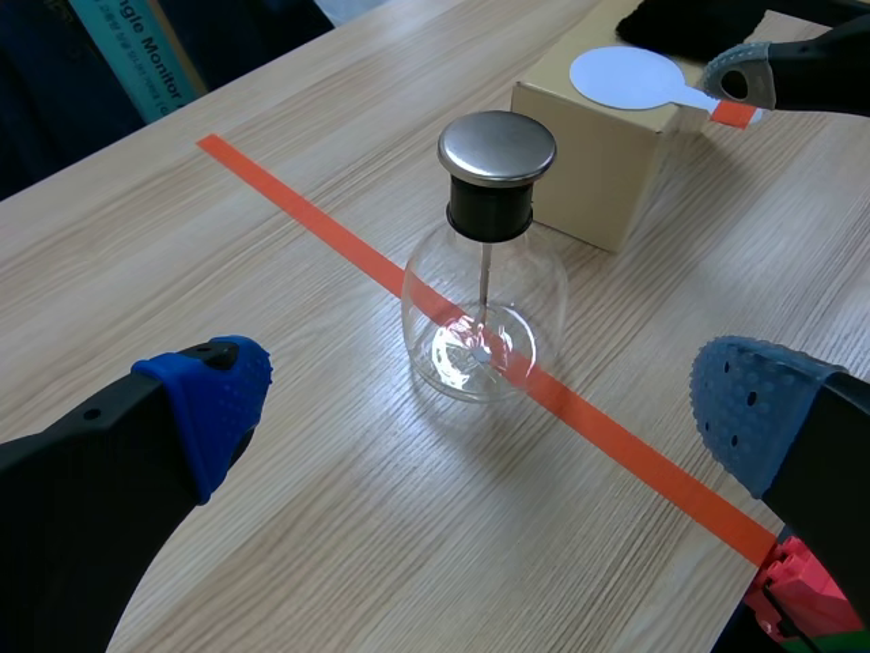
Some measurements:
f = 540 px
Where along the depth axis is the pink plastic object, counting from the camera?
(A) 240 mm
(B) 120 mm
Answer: (A)
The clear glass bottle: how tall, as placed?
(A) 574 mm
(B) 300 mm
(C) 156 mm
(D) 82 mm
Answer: (C)
